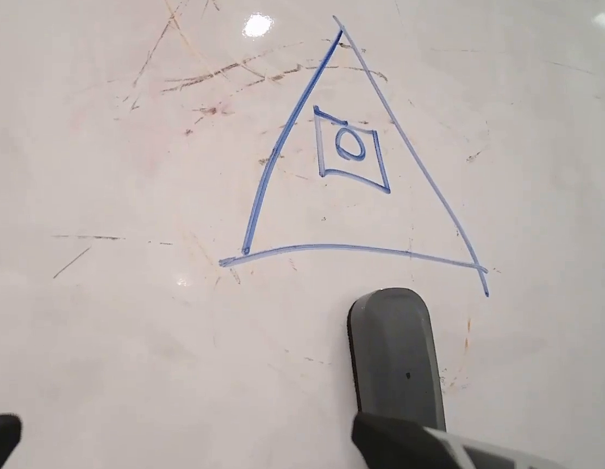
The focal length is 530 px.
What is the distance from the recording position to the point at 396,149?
1.413 ft

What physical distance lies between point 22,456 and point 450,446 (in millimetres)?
228

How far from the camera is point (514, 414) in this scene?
429 mm

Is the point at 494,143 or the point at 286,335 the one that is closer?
the point at 286,335

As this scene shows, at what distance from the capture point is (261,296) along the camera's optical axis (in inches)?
13.12

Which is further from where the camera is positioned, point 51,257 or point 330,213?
point 330,213

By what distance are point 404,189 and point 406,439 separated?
34.1 cm

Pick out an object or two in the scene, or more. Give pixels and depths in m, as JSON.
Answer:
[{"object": "eraser", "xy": [397, 349], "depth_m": 0.348}]

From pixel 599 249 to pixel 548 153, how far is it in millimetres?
109

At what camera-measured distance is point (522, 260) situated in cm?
47.9

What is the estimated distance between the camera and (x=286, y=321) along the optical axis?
338 millimetres

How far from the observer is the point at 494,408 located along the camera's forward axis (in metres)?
0.418

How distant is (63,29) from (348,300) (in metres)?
0.254

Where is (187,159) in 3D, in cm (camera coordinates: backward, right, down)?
(-33.0, -7.0, -4.9)

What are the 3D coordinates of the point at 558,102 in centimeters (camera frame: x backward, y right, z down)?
(-58.0, 26.7, -13.7)

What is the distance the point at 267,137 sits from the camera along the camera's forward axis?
0.368m

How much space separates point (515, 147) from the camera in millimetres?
515

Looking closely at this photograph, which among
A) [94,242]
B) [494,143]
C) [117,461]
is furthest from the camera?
[494,143]
